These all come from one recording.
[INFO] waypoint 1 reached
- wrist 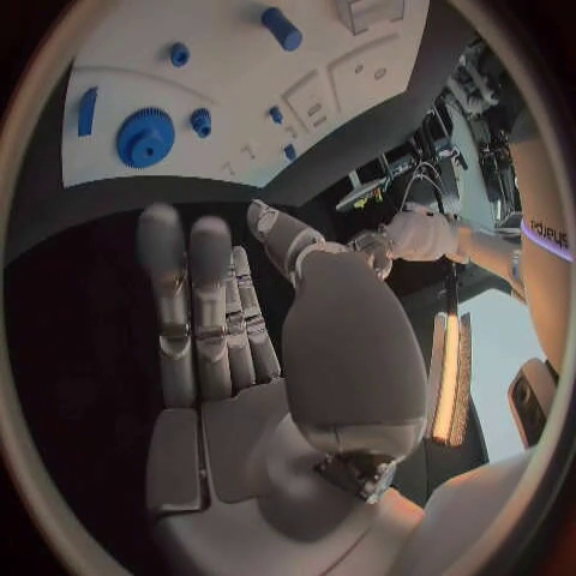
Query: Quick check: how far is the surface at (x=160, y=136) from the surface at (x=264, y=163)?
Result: 0.227 metres
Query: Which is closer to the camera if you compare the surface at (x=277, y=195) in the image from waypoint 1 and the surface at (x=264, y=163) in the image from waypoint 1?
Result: the surface at (x=264, y=163) in the image from waypoint 1
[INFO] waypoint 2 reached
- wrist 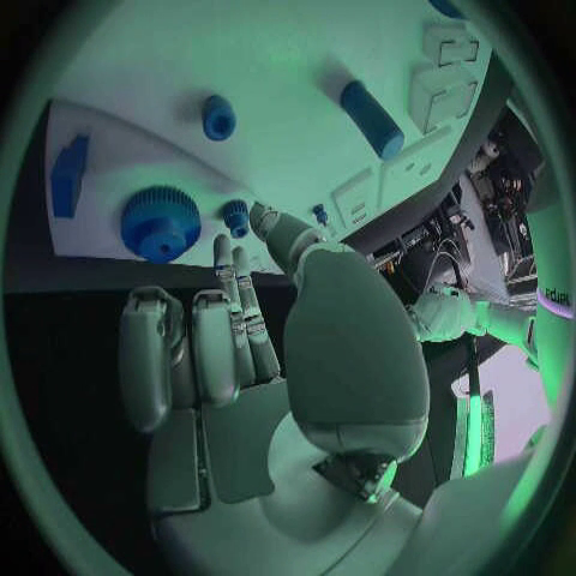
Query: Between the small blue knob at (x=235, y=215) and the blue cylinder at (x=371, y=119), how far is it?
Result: 0.107 metres
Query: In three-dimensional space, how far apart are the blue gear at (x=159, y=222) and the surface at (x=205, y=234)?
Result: 0.059 metres
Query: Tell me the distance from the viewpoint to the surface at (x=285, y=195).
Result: 0.144 metres
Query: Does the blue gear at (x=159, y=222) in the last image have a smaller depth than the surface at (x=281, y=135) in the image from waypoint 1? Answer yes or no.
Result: yes
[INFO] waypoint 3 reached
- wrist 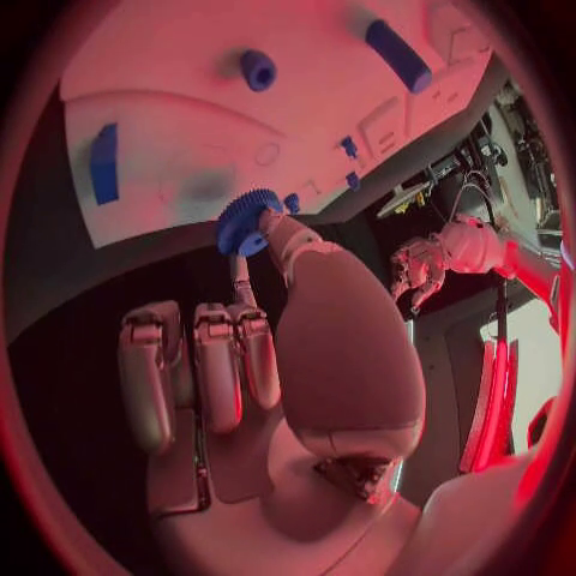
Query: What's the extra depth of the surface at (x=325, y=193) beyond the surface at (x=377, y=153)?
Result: 0.095 metres
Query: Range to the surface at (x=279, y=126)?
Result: 0.104 metres
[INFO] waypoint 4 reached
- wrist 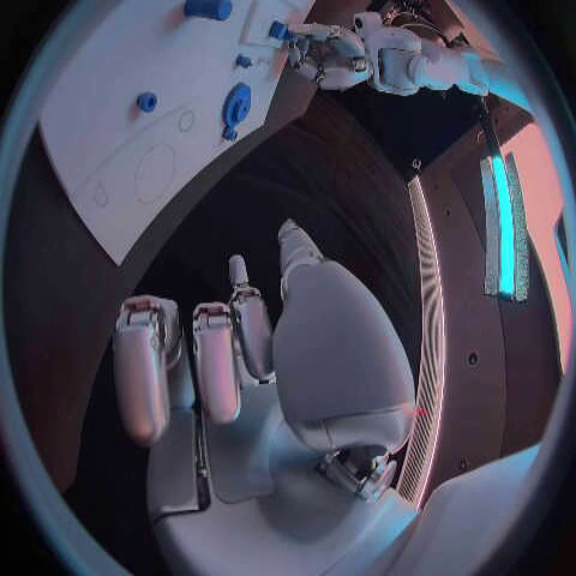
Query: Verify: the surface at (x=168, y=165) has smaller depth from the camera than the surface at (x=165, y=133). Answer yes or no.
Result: no
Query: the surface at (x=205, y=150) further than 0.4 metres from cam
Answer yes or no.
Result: no
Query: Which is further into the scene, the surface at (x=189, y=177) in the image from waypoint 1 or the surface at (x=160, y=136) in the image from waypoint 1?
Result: the surface at (x=189, y=177) in the image from waypoint 1
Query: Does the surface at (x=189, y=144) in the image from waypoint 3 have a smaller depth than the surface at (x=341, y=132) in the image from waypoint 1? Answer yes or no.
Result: yes
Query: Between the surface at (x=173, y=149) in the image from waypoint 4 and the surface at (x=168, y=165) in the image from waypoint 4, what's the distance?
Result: 0.018 metres
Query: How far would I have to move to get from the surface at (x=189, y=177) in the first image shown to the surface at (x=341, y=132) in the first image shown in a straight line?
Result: 0.331 metres
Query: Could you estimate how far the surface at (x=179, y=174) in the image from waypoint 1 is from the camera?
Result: 0.191 metres
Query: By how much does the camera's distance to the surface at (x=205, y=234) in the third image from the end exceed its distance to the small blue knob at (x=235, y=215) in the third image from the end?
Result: 0.023 metres
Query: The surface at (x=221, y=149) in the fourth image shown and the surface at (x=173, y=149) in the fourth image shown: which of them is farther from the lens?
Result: the surface at (x=221, y=149) in the fourth image shown
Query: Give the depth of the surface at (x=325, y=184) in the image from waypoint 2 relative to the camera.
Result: 0.151 metres
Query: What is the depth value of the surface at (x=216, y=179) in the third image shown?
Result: 0.124 metres
